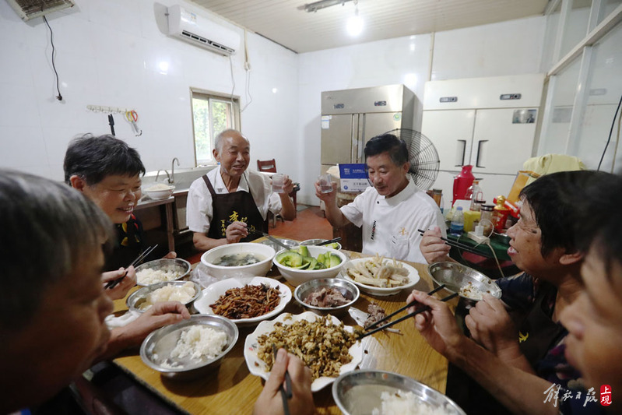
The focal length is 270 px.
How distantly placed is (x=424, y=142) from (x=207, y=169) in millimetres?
4078

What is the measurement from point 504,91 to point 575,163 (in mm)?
2916

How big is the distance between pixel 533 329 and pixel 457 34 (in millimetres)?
6624

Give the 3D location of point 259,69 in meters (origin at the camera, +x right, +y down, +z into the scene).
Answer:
(-1.21, -3.26, 6.50)

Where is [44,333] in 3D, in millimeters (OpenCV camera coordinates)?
(-429, 203, 443)

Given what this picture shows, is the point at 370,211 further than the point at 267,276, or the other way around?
the point at 370,211

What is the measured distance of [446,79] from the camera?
600 cm

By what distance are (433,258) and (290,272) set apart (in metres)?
0.88

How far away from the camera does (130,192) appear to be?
169 centimetres

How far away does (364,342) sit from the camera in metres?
1.08

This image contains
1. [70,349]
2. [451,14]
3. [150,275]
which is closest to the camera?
[70,349]

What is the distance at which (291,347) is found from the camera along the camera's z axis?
3.11ft

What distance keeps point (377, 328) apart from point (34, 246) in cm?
104

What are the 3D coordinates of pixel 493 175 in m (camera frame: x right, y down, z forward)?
(3.52, -0.61, 5.29)

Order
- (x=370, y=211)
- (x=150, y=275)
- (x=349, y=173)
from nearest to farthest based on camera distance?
1. (x=150, y=275)
2. (x=370, y=211)
3. (x=349, y=173)

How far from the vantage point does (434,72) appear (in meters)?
6.10

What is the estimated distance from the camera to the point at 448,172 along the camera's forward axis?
18.6ft

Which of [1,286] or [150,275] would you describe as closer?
[1,286]

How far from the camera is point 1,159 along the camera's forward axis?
10.3 ft

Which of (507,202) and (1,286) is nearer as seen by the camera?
(1,286)

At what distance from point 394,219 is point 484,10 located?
522 cm

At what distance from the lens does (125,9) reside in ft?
13.0

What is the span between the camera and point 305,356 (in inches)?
35.7
